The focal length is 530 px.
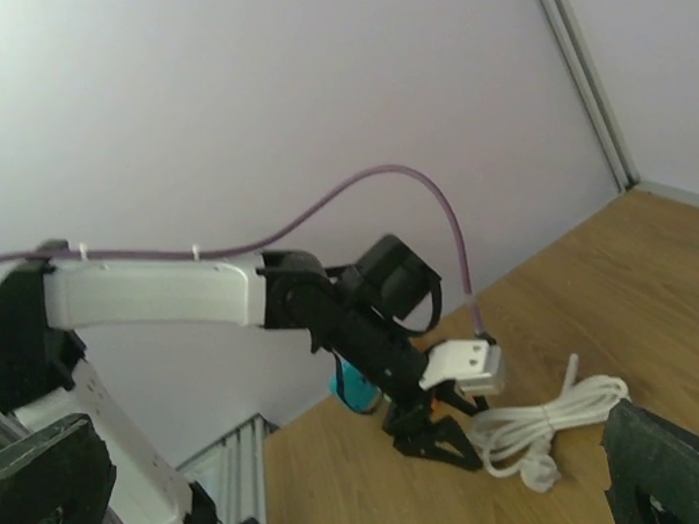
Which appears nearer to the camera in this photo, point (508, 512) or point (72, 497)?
point (72, 497)

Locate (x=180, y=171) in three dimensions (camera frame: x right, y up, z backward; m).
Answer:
(-0.231, 0.125, -0.729)

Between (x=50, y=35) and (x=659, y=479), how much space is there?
2.493ft

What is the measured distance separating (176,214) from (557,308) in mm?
537

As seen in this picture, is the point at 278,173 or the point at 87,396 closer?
the point at 87,396

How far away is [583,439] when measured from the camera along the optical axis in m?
0.523

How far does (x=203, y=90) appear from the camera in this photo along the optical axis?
698mm

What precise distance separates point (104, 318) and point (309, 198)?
0.392 metres

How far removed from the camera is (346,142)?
762mm

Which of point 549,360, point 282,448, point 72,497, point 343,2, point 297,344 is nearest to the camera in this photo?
point 72,497

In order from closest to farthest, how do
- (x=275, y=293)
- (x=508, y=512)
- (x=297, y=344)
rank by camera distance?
(x=275, y=293), (x=508, y=512), (x=297, y=344)

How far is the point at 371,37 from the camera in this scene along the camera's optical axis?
718 mm

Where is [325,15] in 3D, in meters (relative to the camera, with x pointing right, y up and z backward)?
(-0.031, 0.326, -0.696)

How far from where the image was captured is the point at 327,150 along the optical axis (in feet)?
2.495

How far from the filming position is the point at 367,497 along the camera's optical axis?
0.622 meters

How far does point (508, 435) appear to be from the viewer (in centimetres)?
55.1

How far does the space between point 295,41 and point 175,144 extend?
21.2 centimetres

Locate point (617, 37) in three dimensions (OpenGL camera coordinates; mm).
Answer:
(350, 294, -680)

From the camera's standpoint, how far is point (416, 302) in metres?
0.504

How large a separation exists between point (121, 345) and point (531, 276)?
2.053ft

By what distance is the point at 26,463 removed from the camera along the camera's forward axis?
0.073 m

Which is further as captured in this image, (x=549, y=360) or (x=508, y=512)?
(x=549, y=360)

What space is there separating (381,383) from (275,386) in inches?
16.12
